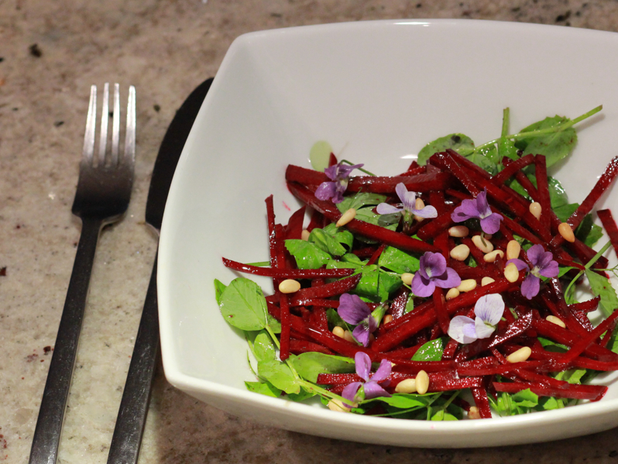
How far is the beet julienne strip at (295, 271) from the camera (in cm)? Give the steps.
Edges: (223, 264), (351, 275)
Actual size ≈ 5.2 cm
Size in the image = √((351 − 223)² + (275 − 264)²) = 128 px
Focal length ≈ 1550 px
Distance = focal length × actual size / size in the image = 1550 × 5.2 / 128 = 63.0 cm
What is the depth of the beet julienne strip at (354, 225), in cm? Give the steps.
Edges: (287, 182), (437, 251)
Actual size ≈ 6.7 cm
Size in the image = √((437 − 287)² + (251 − 182)²) = 165 px
Distance = focal length × actual size / size in the image = 1550 × 6.7 / 165 = 62.9 cm
